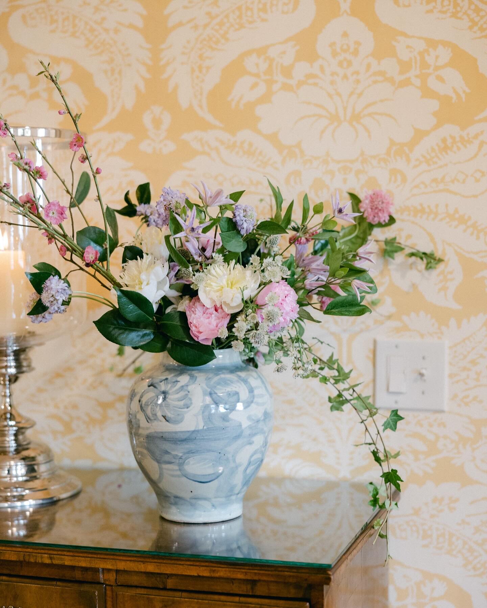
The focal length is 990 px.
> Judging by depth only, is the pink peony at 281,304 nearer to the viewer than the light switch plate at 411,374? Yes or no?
Yes.
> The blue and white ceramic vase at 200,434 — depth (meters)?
1.416 meters.
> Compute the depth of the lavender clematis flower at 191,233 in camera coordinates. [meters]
1.380 meters.
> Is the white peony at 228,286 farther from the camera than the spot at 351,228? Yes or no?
No.
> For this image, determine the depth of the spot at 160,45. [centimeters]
183.6 centimeters.
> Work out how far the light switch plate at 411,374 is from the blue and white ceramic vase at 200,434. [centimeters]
46.0 centimeters.
